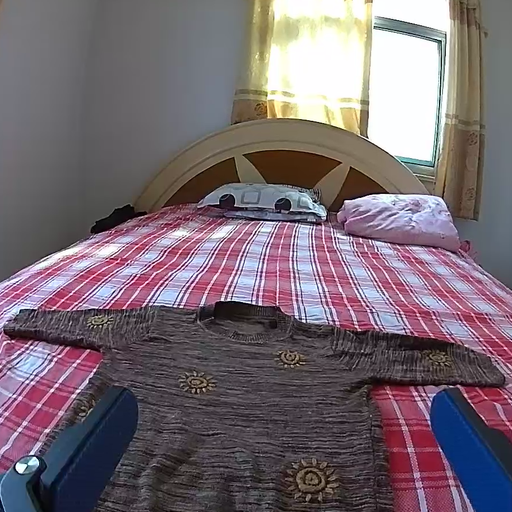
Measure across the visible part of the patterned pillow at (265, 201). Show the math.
Actual span ≈ 58.1 cm
Edges: (204, 197), (322, 205)
Apparent span = √((322 - 204)² + (205 - 197)²) = 118 px
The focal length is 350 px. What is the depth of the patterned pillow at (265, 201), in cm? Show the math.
Depth = focal length · actual span / apparent span = 350 · 58.1 / 118 = 172.3 cm
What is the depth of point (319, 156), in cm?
189.5
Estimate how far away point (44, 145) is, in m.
1.606
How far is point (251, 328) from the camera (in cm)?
65.5
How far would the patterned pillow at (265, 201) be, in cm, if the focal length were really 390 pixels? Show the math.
Depth = focal length · actual span / apparent span = 390 · 58.1 / 118 = 192.0 cm
